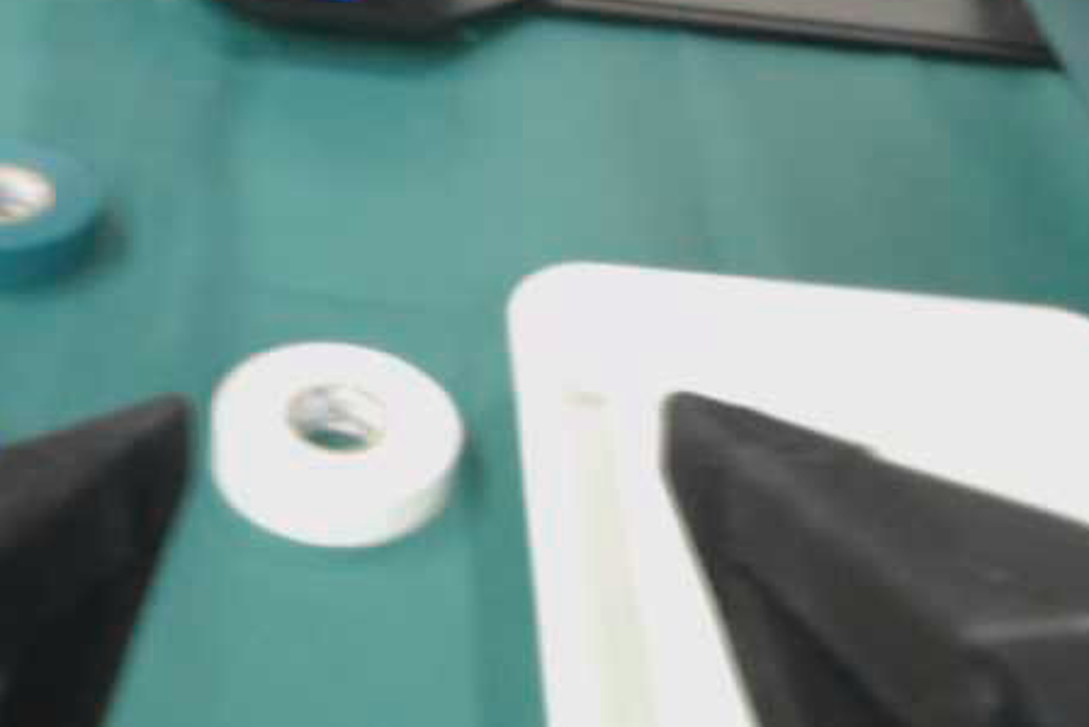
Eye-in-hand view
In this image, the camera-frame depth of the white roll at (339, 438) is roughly 51.8 cm.
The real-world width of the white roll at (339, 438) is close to 7.6 cm.
